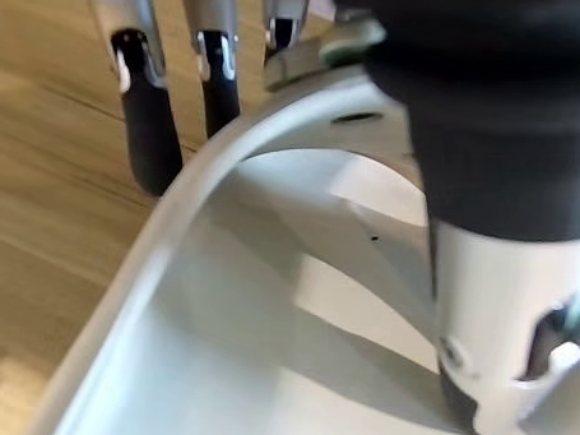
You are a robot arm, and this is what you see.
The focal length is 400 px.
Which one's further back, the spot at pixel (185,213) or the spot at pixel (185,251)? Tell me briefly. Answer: The spot at pixel (185,251) is further away.
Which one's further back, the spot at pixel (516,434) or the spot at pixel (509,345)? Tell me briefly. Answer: The spot at pixel (516,434) is further away.
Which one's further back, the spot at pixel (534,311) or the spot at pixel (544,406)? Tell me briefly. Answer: The spot at pixel (544,406) is further away.
